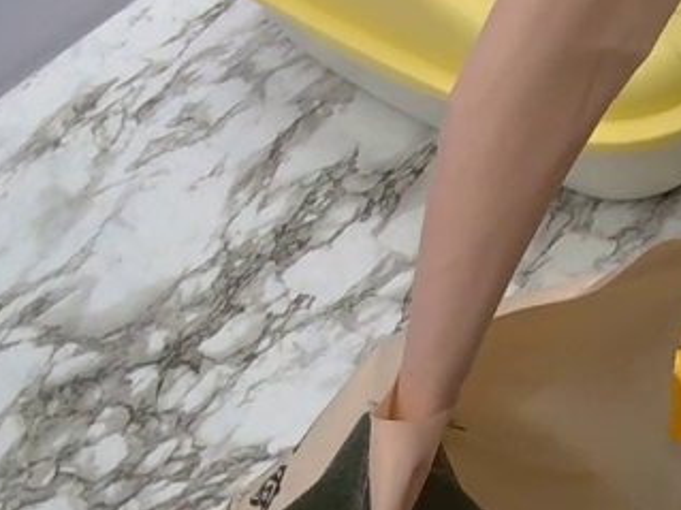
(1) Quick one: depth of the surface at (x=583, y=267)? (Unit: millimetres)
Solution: 417 mm
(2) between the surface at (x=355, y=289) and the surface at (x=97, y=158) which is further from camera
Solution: The surface at (x=97, y=158)
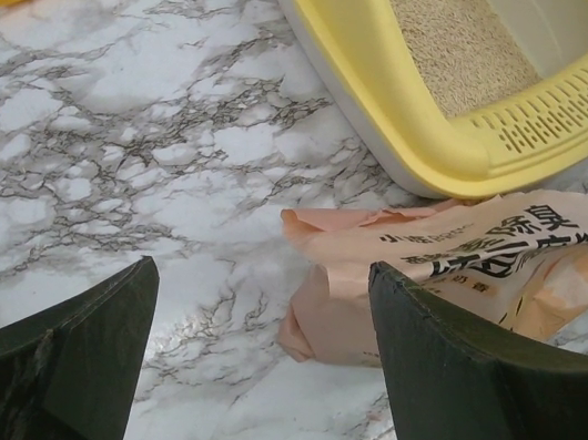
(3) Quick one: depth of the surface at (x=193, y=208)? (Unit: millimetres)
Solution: 389 mm
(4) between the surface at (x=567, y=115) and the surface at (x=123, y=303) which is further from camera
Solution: The surface at (x=567, y=115)
